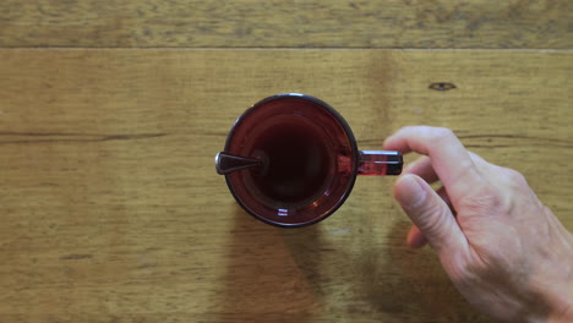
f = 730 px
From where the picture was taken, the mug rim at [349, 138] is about 43.6 cm away.
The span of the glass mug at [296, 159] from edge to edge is 8.4 cm.
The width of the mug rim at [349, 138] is 8.1 cm.
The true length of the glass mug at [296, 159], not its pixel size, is 11.8 cm.
